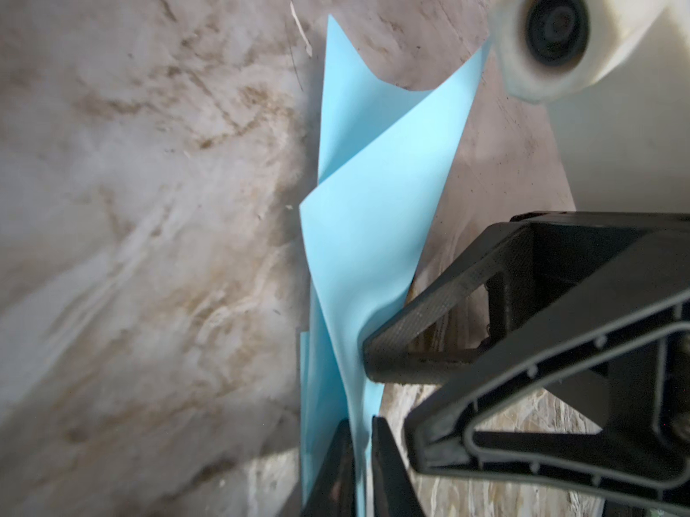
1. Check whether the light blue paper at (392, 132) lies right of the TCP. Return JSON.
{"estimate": true}
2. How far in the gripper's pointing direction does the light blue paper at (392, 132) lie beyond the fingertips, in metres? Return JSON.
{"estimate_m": 0.054}
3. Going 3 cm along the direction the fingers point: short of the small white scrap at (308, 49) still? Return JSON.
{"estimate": true}
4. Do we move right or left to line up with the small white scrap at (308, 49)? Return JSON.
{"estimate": "left"}
